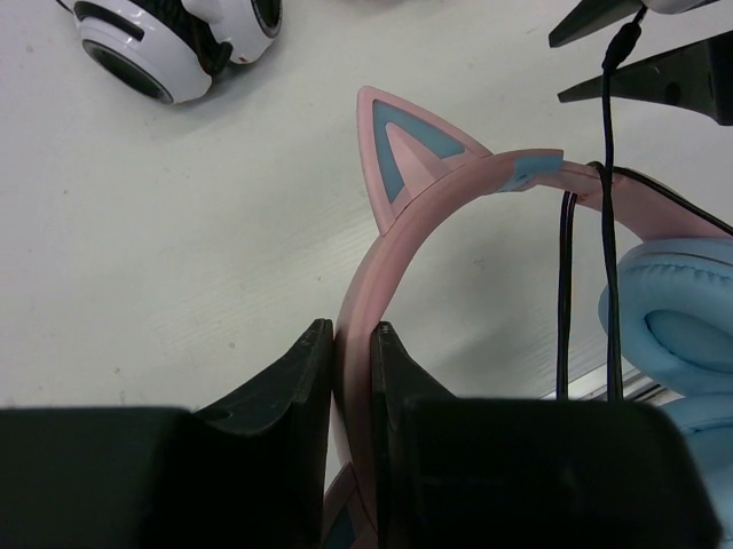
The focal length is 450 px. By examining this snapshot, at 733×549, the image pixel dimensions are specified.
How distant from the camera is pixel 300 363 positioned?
0.335ft

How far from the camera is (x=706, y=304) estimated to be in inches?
6.56

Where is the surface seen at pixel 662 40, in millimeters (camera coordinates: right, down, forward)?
(248, -203, 374)

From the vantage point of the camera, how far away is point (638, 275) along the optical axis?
0.621 feet

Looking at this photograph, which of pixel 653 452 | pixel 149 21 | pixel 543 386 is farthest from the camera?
pixel 543 386

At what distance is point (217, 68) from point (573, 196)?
25.4cm

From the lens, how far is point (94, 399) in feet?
1.131

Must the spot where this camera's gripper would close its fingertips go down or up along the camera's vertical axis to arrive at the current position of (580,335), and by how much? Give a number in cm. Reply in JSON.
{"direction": "down", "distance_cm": 2.7}

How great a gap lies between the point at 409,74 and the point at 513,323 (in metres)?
0.221

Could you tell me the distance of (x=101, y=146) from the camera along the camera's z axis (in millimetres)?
365

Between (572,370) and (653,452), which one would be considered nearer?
(653,452)

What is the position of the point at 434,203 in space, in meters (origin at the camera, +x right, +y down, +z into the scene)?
(0.021, -0.025, 0.145)

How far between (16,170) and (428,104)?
34.3 centimetres

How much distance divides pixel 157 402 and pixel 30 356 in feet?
0.354

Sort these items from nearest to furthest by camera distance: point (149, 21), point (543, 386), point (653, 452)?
1. point (653, 452)
2. point (149, 21)
3. point (543, 386)

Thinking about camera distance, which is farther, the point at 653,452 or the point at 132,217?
the point at 132,217

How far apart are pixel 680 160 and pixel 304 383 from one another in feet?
1.319

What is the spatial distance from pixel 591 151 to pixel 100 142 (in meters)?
0.405

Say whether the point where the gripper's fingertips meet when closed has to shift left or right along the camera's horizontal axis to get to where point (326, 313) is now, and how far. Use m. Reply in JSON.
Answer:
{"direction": "left", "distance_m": 0.028}

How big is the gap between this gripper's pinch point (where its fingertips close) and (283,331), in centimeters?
21.1

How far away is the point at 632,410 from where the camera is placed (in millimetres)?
34

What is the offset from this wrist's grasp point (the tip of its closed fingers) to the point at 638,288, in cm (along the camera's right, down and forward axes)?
(12.1, -1.3, 4.1)

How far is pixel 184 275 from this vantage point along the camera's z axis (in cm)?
35.4

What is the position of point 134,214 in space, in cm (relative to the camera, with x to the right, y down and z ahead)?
(-19.0, -5.3, 35.9)

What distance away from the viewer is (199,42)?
29.8 centimetres

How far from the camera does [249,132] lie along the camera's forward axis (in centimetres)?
36.6
